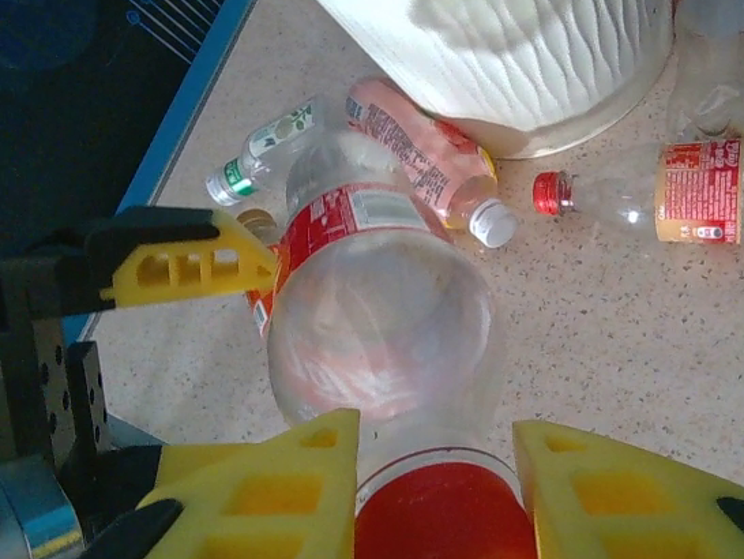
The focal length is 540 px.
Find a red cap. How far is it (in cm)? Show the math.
Pixel: (547, 201)
Endpoints: (546, 172), (546, 214)
Apparent span = 214 - 172 = 42 px
Physical span: about 2.9 cm
Distance = focal length * physical span / apparent span = 540 * 2.9 / 42 = 37.3 cm
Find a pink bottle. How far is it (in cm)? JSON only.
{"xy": [450, 171], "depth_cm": 38.2}
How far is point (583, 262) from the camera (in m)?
0.375
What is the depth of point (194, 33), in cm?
80.4
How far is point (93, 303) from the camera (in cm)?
16.0
